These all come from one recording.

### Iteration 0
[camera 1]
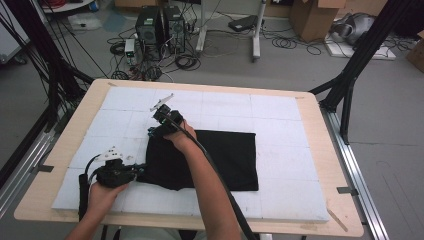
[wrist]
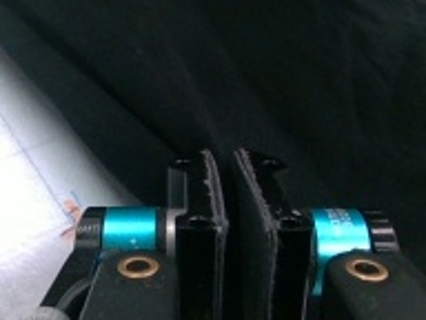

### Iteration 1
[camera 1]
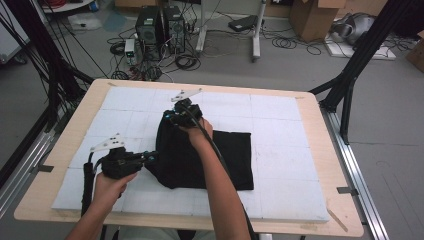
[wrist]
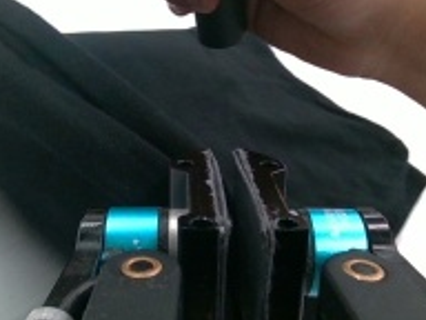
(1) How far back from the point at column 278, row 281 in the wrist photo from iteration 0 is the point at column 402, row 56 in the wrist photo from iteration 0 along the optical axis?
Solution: 0.114 m
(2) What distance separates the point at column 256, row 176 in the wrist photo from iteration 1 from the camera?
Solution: 0.094 m
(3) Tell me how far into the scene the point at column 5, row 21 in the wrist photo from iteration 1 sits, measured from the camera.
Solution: 0.123 m
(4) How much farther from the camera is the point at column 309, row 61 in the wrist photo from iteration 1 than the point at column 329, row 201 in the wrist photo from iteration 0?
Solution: 0.076 m
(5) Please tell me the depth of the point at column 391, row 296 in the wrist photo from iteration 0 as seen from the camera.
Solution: 0.066 m
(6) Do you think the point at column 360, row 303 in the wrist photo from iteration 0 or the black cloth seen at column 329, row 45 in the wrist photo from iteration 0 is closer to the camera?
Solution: the point at column 360, row 303 in the wrist photo from iteration 0
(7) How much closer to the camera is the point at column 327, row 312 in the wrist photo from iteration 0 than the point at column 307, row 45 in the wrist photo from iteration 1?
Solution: 0.134 m
